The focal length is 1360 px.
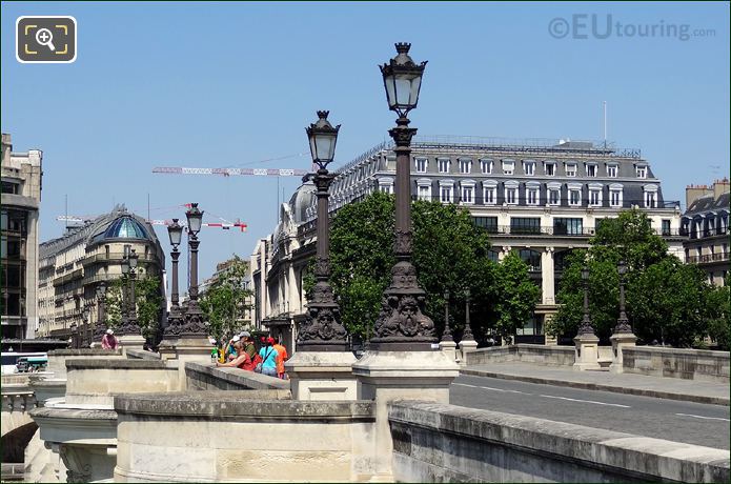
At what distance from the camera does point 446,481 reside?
471 inches

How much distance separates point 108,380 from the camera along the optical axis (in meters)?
32.4

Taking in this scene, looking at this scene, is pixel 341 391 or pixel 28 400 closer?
pixel 341 391

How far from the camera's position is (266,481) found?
13266mm

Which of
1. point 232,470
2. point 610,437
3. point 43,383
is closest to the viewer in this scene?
point 610,437

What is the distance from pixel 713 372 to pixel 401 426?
27778 millimetres

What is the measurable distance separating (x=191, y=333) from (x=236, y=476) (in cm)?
2424

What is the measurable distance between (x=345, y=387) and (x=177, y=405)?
23.1 ft

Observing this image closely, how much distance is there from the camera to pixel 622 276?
165 feet

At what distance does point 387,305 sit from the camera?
14.7 meters

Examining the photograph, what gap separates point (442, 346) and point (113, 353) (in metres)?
18.6

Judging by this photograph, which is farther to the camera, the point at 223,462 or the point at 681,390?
the point at 681,390

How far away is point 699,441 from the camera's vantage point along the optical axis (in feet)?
72.3

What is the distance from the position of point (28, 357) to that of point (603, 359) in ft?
114

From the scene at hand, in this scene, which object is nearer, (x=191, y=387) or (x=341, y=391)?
(x=341, y=391)

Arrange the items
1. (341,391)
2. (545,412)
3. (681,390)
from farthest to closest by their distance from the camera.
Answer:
(681,390) > (545,412) > (341,391)

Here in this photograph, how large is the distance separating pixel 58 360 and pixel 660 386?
97.0 ft

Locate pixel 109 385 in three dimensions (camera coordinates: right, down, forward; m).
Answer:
(-6.09, 3.42, 32.31)

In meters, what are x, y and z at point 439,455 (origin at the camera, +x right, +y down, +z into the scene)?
(0.67, 1.93, 12.30)

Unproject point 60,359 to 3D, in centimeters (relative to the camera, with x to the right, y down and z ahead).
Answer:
(-1318, 507, 5866)

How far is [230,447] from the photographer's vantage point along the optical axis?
1362 centimetres

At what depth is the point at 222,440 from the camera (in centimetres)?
1363

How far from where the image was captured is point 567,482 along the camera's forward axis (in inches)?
376
